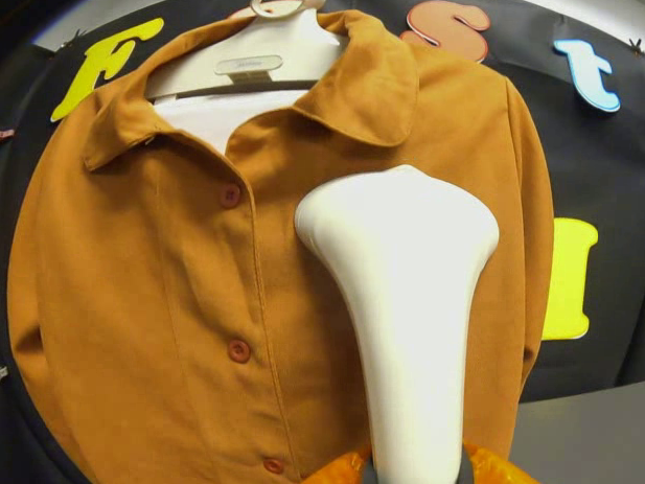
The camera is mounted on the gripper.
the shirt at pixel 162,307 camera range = 0.190 m
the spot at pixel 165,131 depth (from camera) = 0.176 m
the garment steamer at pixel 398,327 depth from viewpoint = 0.109 m
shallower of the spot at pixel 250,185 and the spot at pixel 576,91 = the spot at pixel 250,185
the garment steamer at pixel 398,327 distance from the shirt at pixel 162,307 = 0.150 m
